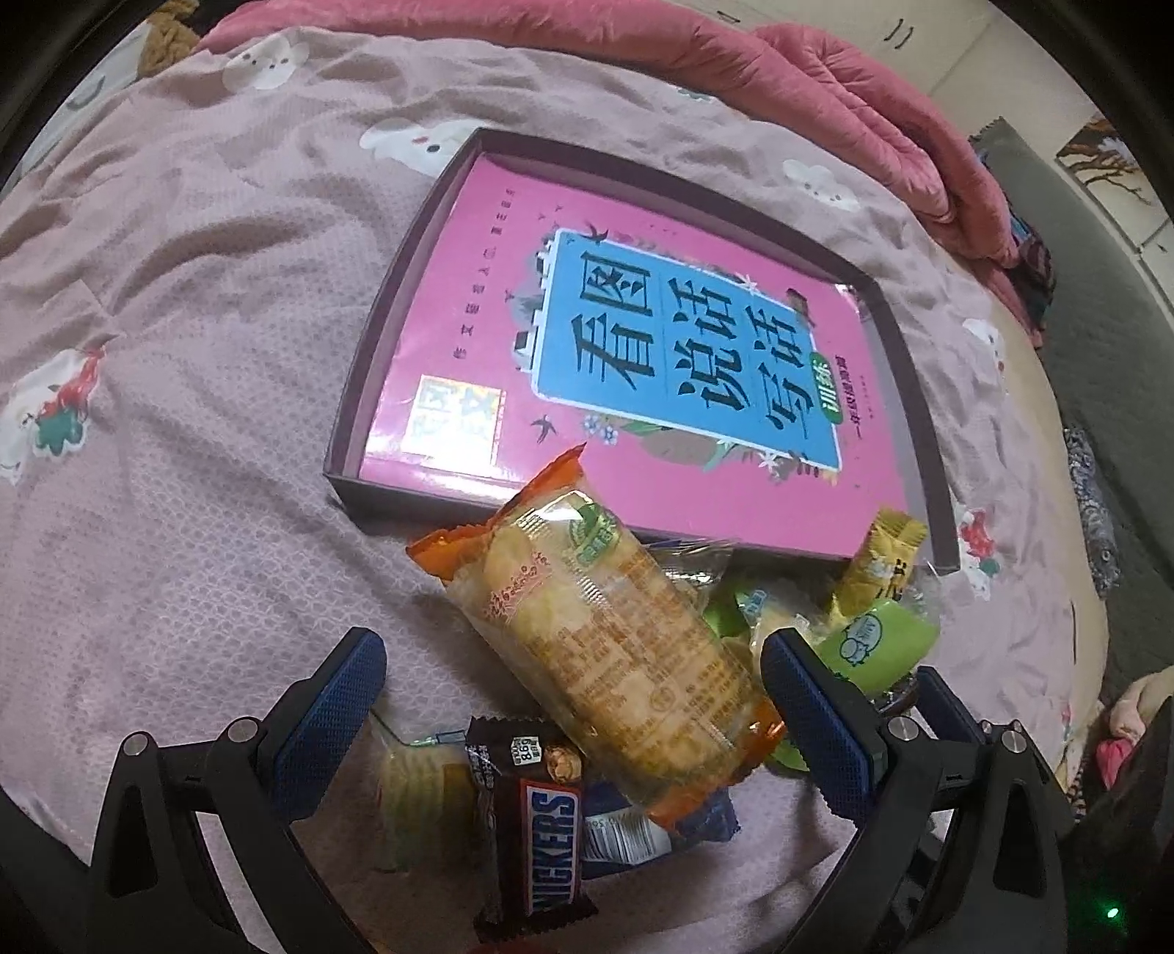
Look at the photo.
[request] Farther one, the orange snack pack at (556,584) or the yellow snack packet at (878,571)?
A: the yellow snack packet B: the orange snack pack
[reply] A: the yellow snack packet
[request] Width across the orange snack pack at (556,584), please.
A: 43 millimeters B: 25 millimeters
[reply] A: 43 millimeters
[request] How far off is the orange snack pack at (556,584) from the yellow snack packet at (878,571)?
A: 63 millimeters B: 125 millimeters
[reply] B: 125 millimeters
